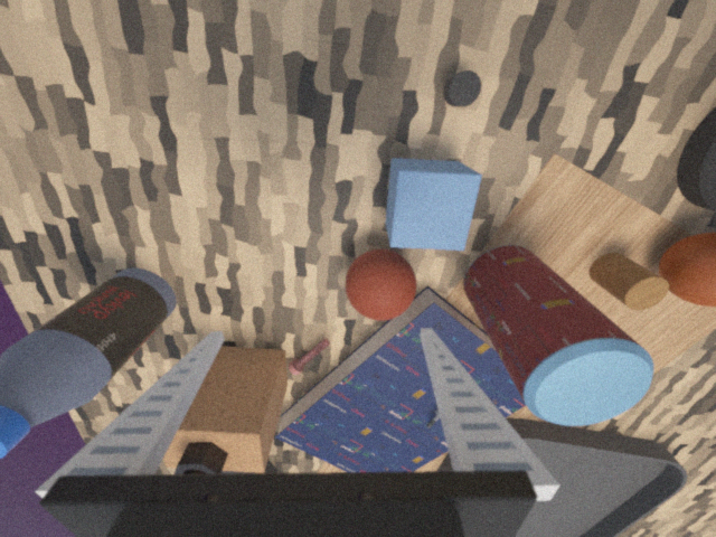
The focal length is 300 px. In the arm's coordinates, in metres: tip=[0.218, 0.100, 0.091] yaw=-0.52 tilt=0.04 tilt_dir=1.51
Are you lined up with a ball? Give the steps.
Ball: pixel (380, 284)
Where the gripper would land: (341, 223)
Error right in the image ≈ 0.029 m
Error up in the image ≈ -0.027 m
Image right, in the arm's axes = (cos(yaw), sin(yaw)) = (cos(-0.52), sin(-0.52)) = (0.868, -0.497)
Image up, in the arm's axes = (-sin(yaw), cos(yaw)) = (0.497, 0.868)
Move = error right * image right + error up * image up = 0.029 * (0.868, -0.497) + (-0.027) * (0.497, 0.868) = (0.012, -0.038) m
Goal = tip + move = (0.218, 0.100) + (0.012, -0.038) = (0.230, 0.062) m
Length of the move = sqrt(0.012^2 + (-0.038)^2) = 0.040 m
Lined up (within 0.02 m)? 0.040 >= 0.02, so no
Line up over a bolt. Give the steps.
Bolt: pixel (299, 363)
Where the gripper would land: (341, 223)
Error right in the image ≈ -0.049 m
Error up in the image ≈ -0.146 m
Image right, in the arm's axes = (cos(yaw), sin(yaw)) = (cos(-0.52), sin(-0.52)) = (0.868, -0.497)
Image up, in the arm's axes = (-sin(yaw), cos(yaw)) = (0.497, 0.868)
Move = error right * image right + error up * image up = -0.049 * (0.868, -0.497) + (-0.146) * (0.497, 0.868) = (-0.115, -0.102) m
Goal = tip + move = (0.218, 0.100) + (-0.115, -0.102) = (0.103, -0.002) m
Length of the move = sqrt((-0.115)^2 + (-0.102)^2) = 0.154 m
Lined up before moving (within 0.02 m)? 0.154 >= 0.02, so no
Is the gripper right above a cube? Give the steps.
Cube: pixel (431, 204)
Where the gripper would land: (341, 223)
Error right in the image ≈ 0.060 m
Error up in the image ≈ 0.030 m
Image right, in the arm's axes = (cos(yaw), sin(yaw)) = (cos(-0.52), sin(-0.52)) = (0.868, -0.497)
Image up, in the arm's axes = (-sin(yaw), cos(yaw)) = (0.497, 0.868)
Move = error right * image right + error up * image up = 0.060 * (0.868, -0.497) + 0.030 * (0.497, 0.868) = (0.067, -0.004) m
Goal = tip + move = (0.218, 0.100) + (0.067, -0.004) = (0.285, 0.096) m
Length of the move = sqrt(0.067^2 + (-0.004)^2) = 0.067 m
Lined up (within 0.02 m)? 0.067 >= 0.02, so no
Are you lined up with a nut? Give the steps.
Nut: pixel (201, 459)
Where the gripper would land: (341, 223)
Error right in the image ≈ -0.104 m
Error up in the image ≈ -0.145 m
Image right, in the arm's axes = (cos(yaw), sin(yaw)) = (cos(-0.52), sin(-0.52)) = (0.868, -0.497)
Image up, in the arm's axes = (-sin(yaw), cos(yaw)) = (0.497, 0.868)
Move = error right * image right + error up * image up = -0.104 * (0.868, -0.497) + (-0.145) * (0.497, 0.868) = (-0.162, -0.074) m
Goal = tip + move = (0.218, 0.100) + (-0.162, -0.074) = (0.056, 0.026) m
Length of the move = sqrt((-0.162)^2 + (-0.074)^2) = 0.178 m
Lined up (within 0.02 m)? 0.178 >= 0.02, so no
